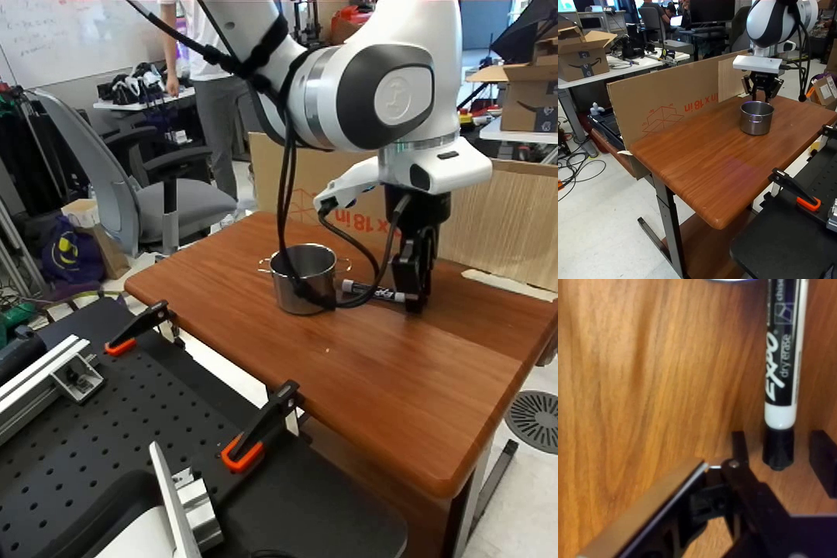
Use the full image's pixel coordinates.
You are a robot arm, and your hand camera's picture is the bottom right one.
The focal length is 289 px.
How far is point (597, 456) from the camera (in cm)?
17.5
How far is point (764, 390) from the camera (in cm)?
15.5
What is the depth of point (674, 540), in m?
0.084
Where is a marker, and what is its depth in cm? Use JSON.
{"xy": [782, 365], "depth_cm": 13.6}
